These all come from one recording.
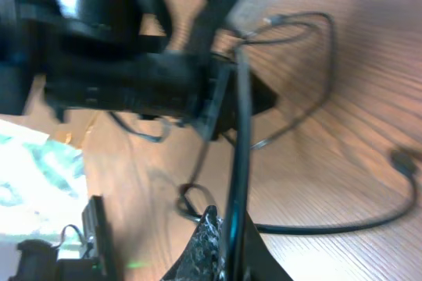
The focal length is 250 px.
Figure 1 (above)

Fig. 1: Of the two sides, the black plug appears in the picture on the right.
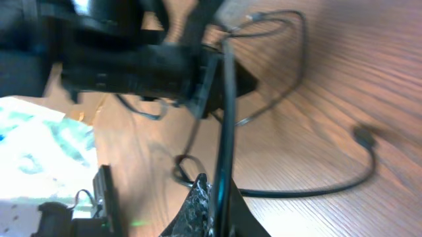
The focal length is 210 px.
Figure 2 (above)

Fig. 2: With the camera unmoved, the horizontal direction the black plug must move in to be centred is left.
